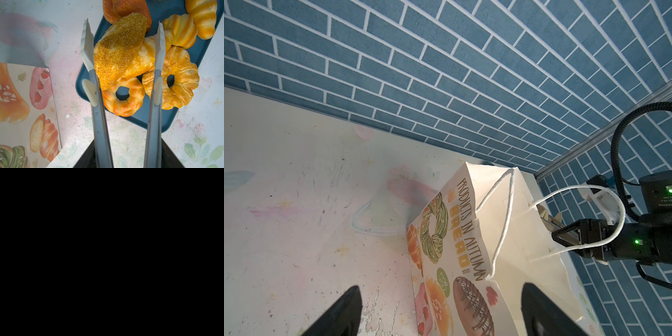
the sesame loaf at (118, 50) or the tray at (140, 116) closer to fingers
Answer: the sesame loaf
